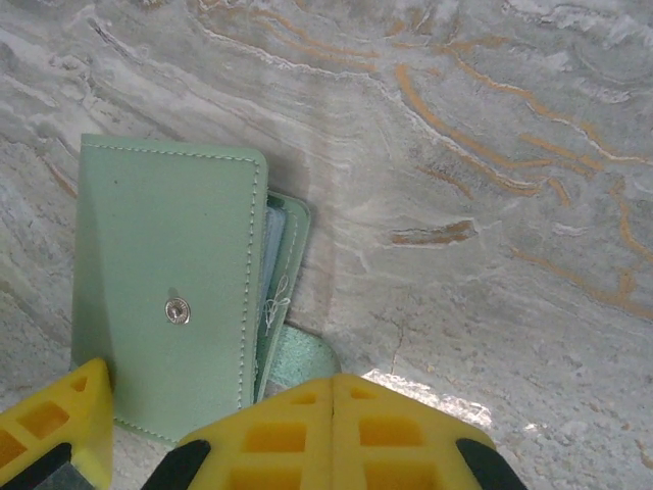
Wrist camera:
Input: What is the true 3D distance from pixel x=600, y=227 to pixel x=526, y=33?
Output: ~5.6 cm
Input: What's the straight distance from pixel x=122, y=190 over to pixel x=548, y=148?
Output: ~12.5 cm
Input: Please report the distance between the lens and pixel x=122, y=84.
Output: ~13.9 cm
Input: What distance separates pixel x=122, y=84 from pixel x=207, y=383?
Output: ~10.7 cm
